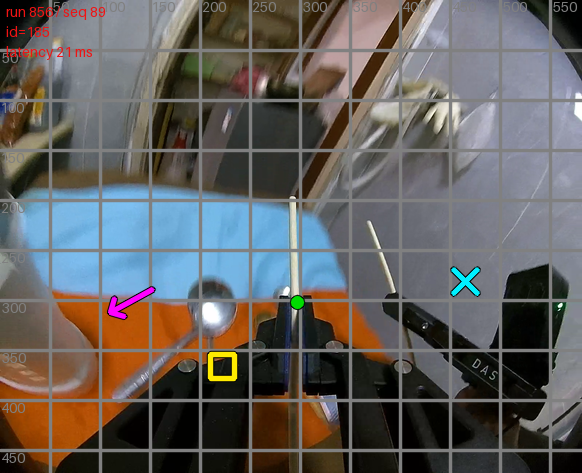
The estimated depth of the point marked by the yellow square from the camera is 69 millimeters.
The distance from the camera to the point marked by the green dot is 119 millimeters.
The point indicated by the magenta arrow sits 134 millimeters from the camera.
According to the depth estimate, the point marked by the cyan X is 528 millimeters from the camera.
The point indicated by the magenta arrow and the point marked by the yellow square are 143 millimeters apart.
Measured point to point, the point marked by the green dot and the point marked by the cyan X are 673 millimeters apart.
